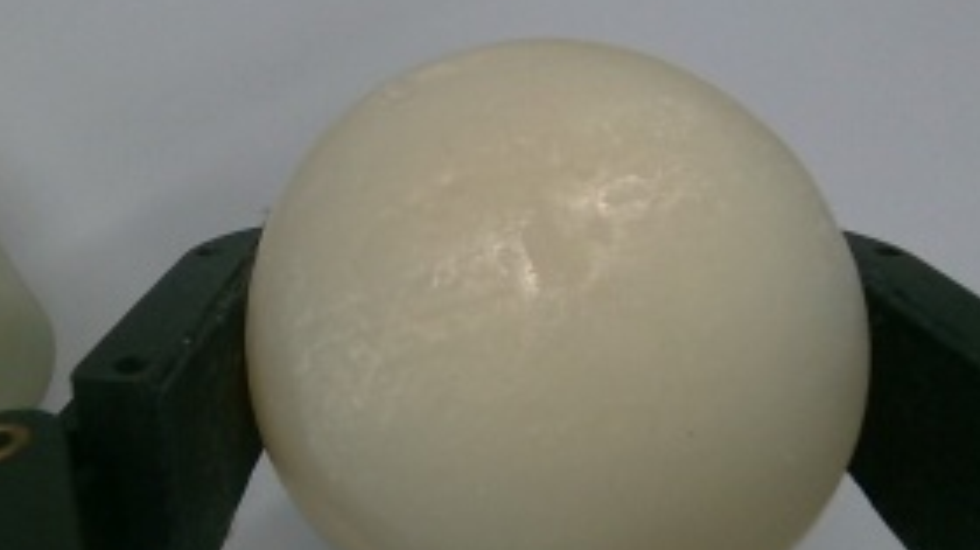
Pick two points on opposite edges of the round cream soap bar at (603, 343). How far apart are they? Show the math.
Actual size ≈ 6.1 cm
Opposite edges: (250, 343), (866, 343)
Size in pixels = 866 − 250 = 616 px
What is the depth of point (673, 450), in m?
0.07
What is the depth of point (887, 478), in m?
0.08
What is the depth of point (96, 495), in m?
0.07
